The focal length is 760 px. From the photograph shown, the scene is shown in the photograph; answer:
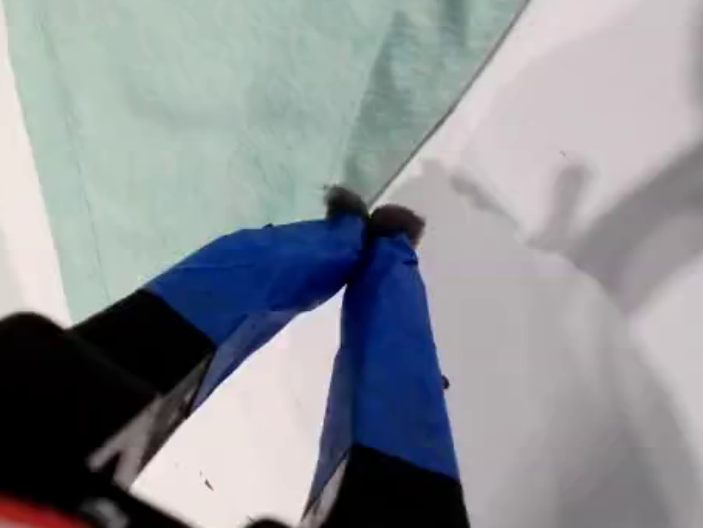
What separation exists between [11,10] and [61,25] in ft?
0.156

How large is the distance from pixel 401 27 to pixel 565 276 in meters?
0.077

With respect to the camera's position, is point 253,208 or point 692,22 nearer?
point 692,22

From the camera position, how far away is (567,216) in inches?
7.28

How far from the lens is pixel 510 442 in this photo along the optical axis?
20.4 cm

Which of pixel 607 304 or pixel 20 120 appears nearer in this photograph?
pixel 607 304

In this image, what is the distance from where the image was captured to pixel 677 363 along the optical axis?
0.567 feet

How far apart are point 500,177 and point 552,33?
3.6 cm

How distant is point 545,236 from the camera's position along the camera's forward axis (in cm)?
18.9

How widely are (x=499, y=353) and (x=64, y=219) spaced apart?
22.9 centimetres

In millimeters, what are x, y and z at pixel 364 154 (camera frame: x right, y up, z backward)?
(4, 31, -217)

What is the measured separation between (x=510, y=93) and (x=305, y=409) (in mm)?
130

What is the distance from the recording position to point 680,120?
16.6 cm

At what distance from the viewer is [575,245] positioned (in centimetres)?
18.5

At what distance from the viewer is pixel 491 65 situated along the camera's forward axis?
0.632ft

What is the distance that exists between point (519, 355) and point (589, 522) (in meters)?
0.046

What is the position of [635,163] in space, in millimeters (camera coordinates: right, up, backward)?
(64, 23, -173)

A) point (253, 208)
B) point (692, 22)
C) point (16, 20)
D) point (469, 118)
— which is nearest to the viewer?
point (692, 22)

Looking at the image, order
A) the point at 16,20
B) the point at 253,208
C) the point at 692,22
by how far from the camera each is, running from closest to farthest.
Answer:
the point at 692,22, the point at 253,208, the point at 16,20

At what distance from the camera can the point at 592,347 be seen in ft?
0.608

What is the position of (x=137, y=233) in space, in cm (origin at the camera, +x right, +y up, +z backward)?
(-8.6, 1.2, -30.6)

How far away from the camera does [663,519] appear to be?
17.9cm

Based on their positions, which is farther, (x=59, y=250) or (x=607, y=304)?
(x=59, y=250)
